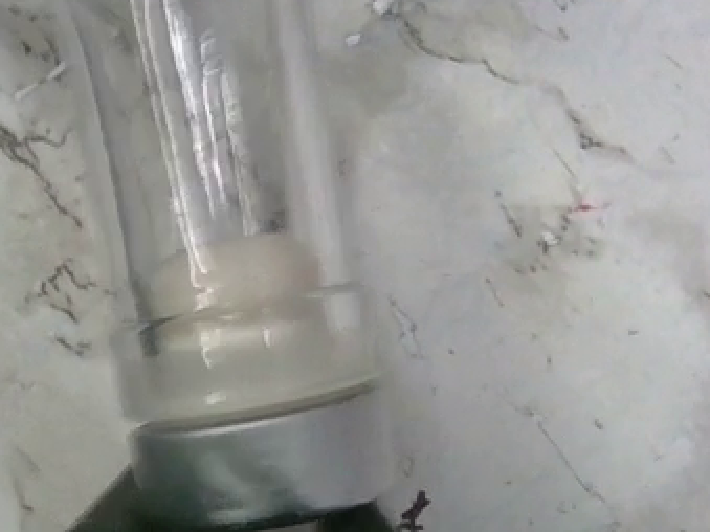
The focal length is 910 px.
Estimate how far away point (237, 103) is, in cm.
15.1
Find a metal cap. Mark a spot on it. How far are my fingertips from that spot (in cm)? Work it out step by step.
Where the fingertips would meet: at (249, 475), depth ≈ 14.9 cm
Metal cap: at (285, 468), depth ≈ 11.3 cm
Ahead = object depth − fingertip depth = 11.3 − 14.9 = -3.6 cm
Right of the fingertips ≈ 0.6 cm
Down from the fingertips ≈ -0.5 cm
Total distance = √(ahead² + right² + down²) = √((-3.6)² + 0.6² + (-0.5)²) = 3.7 cm
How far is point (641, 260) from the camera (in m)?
0.152
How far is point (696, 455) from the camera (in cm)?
15.2
